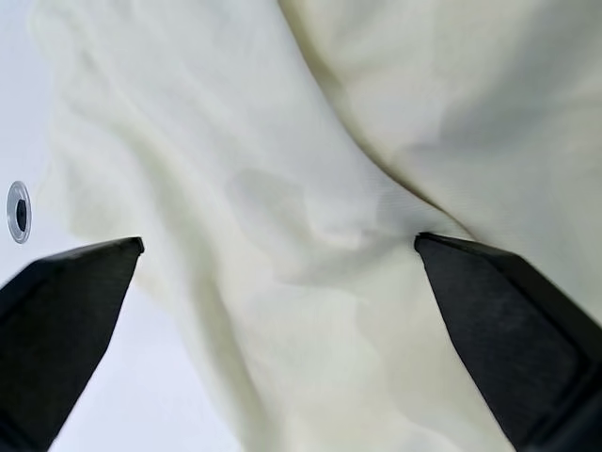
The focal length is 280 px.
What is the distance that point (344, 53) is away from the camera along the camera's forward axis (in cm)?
10.1

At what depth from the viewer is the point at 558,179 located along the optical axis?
3.32 inches

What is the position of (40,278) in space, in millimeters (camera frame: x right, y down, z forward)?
(-55, 8, 60)

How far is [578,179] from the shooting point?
82 millimetres

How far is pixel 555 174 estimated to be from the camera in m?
0.084

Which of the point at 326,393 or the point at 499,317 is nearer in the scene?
the point at 499,317

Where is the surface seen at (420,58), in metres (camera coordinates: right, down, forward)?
(0.038, -0.057, 0.091)

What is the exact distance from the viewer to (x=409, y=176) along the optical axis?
0.087m

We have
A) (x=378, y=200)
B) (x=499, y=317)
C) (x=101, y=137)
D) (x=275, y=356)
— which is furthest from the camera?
(x=101, y=137)

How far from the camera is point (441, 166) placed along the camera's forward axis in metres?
0.096

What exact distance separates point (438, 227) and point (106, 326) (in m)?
0.102

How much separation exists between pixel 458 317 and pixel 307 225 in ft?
0.188

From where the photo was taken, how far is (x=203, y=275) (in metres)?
0.144

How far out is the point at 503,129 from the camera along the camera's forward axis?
0.086 m

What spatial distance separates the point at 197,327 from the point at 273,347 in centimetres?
4.4

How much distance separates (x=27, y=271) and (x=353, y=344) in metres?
0.099

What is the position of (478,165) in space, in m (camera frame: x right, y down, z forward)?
(0.057, -0.024, 0.092)

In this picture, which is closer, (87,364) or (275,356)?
(87,364)

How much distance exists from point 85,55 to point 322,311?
250 mm

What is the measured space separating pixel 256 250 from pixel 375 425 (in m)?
0.088

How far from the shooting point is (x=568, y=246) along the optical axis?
86mm

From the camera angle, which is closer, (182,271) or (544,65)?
(544,65)

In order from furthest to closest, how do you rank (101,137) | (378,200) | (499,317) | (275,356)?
(101,137)
(275,356)
(378,200)
(499,317)
